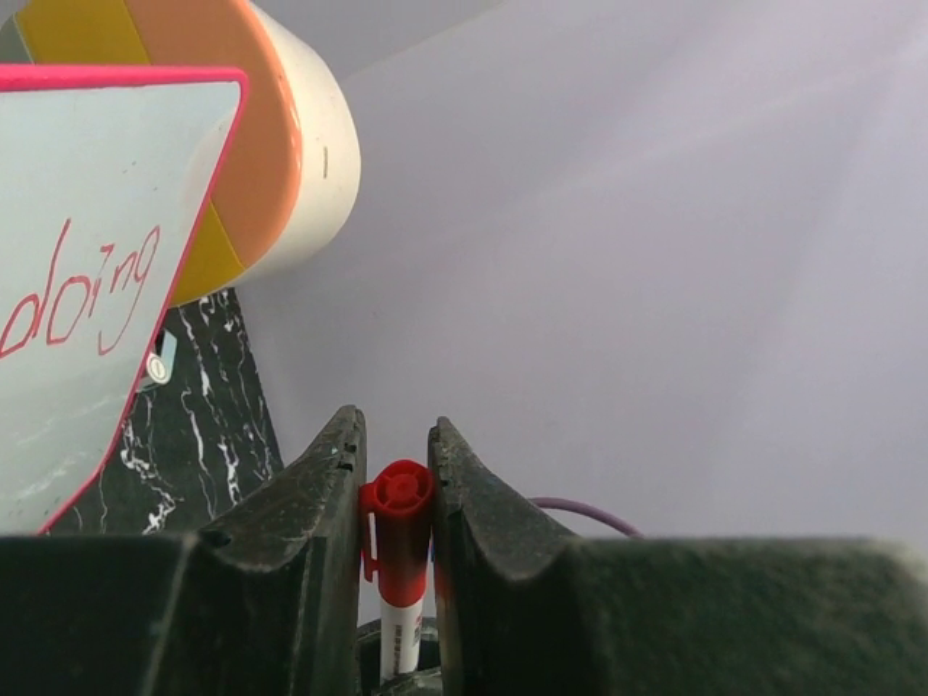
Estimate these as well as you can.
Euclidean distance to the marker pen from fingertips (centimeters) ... 3.3
